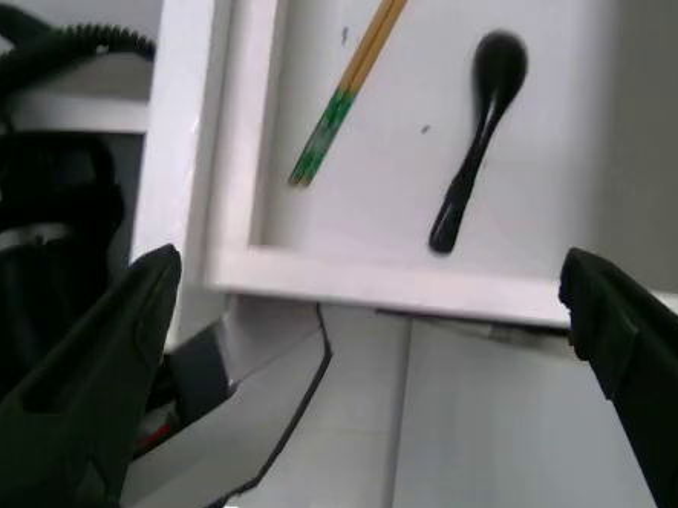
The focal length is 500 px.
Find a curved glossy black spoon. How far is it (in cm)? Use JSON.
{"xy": [499, 58], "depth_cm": 34.4}
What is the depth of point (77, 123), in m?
0.46
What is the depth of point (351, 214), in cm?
35.0
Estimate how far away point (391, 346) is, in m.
0.76
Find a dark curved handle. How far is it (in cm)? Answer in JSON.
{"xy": [26, 29], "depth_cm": 46.9}
